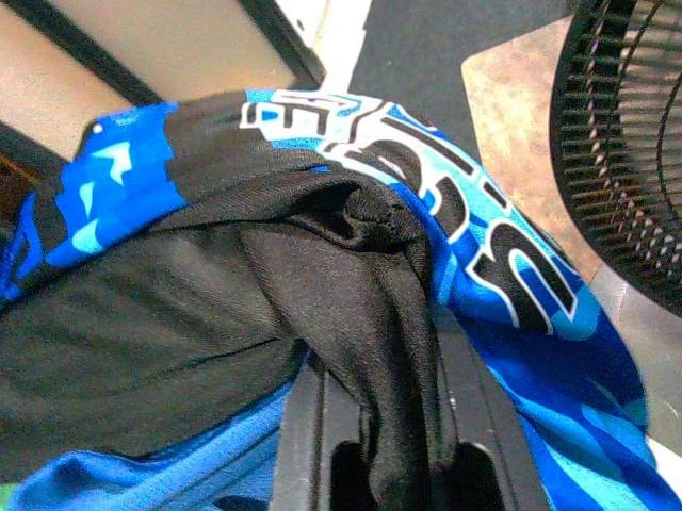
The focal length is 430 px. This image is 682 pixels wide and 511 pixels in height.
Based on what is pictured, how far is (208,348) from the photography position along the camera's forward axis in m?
0.11

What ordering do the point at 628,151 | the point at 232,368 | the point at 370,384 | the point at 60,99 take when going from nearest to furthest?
1. the point at 370,384
2. the point at 232,368
3. the point at 628,151
4. the point at 60,99

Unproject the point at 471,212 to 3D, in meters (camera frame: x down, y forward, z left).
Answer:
(-0.011, 0.130, -0.039)

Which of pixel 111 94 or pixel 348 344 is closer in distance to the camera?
pixel 348 344

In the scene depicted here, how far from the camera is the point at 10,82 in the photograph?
70.8cm

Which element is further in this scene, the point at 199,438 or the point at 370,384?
the point at 199,438

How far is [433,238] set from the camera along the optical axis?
0.12 meters

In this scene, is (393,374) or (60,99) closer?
(393,374)

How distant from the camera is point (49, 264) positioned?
13.7 cm

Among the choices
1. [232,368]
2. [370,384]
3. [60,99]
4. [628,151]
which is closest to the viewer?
[370,384]

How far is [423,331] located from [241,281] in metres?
0.05

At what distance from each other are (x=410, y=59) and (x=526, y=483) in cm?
92.4

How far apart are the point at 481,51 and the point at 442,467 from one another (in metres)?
0.88

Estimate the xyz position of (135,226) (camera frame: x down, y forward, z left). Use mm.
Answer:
(-6, 121, 58)

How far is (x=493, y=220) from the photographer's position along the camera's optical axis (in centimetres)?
13.1

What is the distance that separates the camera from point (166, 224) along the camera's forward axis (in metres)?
0.12

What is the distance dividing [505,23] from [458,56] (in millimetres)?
103

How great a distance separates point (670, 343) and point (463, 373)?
57.8 centimetres

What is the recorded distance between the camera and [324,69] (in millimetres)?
989

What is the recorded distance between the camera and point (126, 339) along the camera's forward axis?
12.2 centimetres

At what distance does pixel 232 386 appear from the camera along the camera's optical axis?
0.11 m

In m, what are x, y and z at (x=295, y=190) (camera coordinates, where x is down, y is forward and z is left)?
(-0.014, 0.101, 0.011)

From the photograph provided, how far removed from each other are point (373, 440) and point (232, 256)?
0.06 metres
